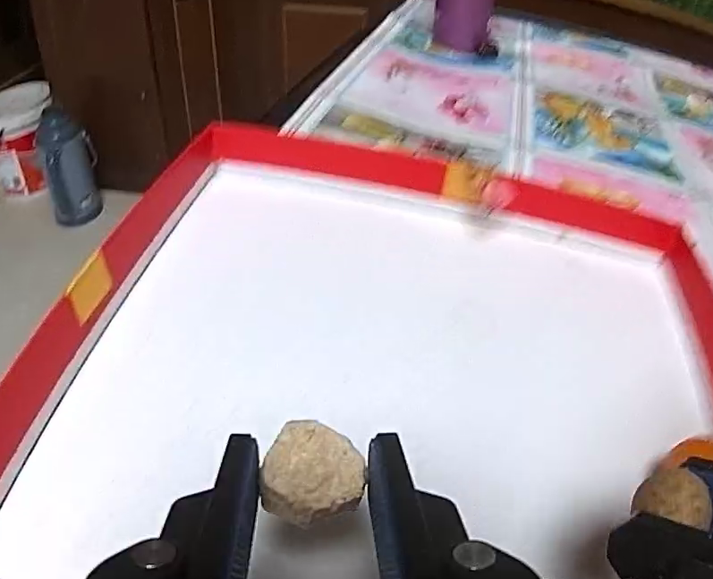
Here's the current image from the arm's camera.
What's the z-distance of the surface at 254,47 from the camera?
The distance between the lens and the surface at 254,47 is 140 cm.
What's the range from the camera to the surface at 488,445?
The range from the camera to the surface at 488,445 is 18 cm.
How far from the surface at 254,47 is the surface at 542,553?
The distance separating the surface at 542,553 and the surface at 254,47 is roughly 150 cm.
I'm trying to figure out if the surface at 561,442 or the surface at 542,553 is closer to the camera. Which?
Between the surface at 542,553 and the surface at 561,442, the nearer to the camera turns out to be the surface at 542,553.
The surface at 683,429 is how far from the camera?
The surface at 683,429 lies at roughly 19 cm from the camera.
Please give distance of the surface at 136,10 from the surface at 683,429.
Between the surface at 136,10 and the surface at 683,429, the distance is 146 cm.
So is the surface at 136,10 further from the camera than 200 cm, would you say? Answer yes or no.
No
